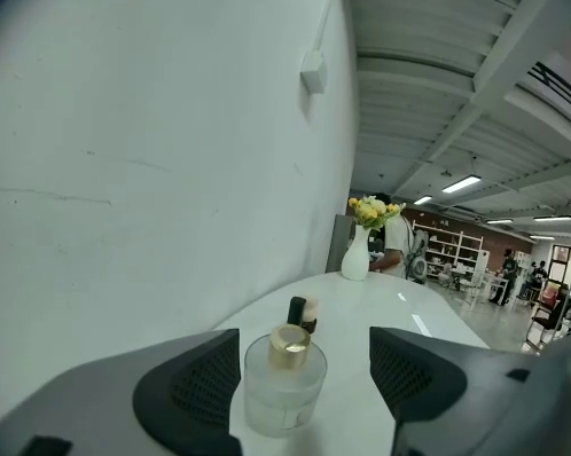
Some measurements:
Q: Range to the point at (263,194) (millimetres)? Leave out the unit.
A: 326
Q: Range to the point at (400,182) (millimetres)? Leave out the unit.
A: 3569
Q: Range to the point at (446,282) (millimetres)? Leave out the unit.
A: 3653
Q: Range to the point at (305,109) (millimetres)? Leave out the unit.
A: 423
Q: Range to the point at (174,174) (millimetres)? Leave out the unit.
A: 164
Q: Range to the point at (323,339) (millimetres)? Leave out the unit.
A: 247
